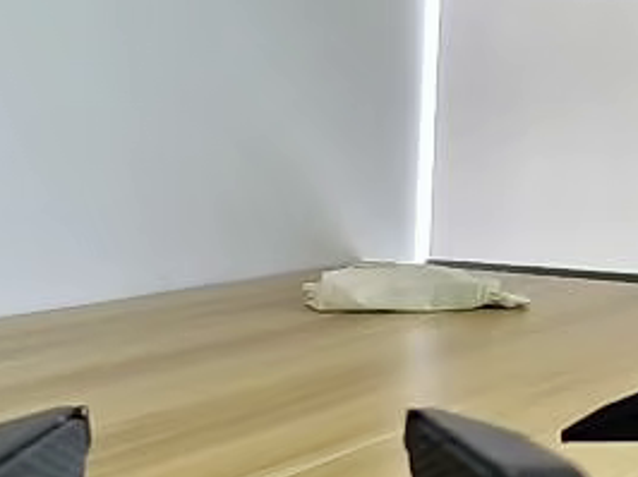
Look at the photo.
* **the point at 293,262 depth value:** 937 mm
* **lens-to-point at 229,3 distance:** 853 mm
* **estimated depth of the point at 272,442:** 413 mm
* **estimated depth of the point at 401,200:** 1055 mm
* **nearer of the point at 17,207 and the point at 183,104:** The point at 17,207
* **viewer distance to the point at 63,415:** 87 mm
